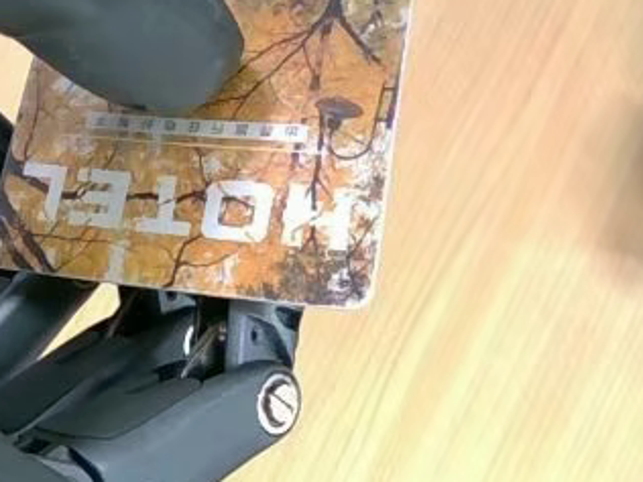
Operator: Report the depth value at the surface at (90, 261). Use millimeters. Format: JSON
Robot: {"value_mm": 128}
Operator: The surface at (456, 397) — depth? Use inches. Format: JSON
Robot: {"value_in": 16.0}
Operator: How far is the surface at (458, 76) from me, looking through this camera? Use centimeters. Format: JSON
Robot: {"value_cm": 36.8}
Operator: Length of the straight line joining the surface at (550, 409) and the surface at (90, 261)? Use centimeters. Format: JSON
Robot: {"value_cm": 35.7}
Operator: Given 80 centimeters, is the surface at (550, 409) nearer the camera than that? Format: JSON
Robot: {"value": true}
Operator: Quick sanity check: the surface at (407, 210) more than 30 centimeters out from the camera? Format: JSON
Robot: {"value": true}
